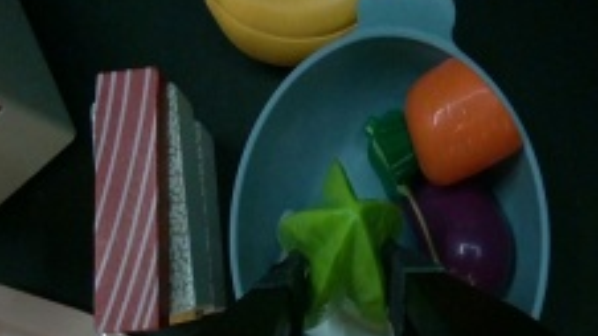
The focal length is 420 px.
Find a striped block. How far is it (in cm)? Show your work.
Location: (130, 107)
Edge pixels: (97, 201), (166, 200)
Apparent span = sqrt((166 - 97)^2 + (201 - 200)^2) = 69 px
Physical span ≈ 2.8 cm
Depth = focal length * physical span / apparent span = 420 * 2.8 / 69 = 17.0 cm
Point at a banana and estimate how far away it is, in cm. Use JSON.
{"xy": [271, 14], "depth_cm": 21.0}
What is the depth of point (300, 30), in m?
0.21
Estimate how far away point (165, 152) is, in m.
0.18
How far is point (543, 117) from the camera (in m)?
0.21
